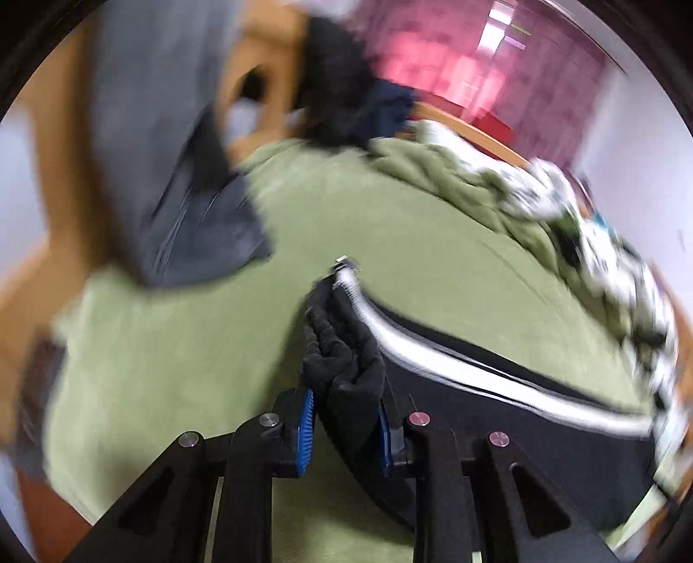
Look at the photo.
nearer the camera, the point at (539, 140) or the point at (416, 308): The point at (416, 308)
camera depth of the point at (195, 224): 278 millimeters
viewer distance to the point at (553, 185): 599 millimeters
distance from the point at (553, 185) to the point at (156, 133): 981 millimeters
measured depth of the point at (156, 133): 153 millimeters
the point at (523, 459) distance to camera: 52 millimeters
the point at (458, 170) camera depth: 643 millimeters
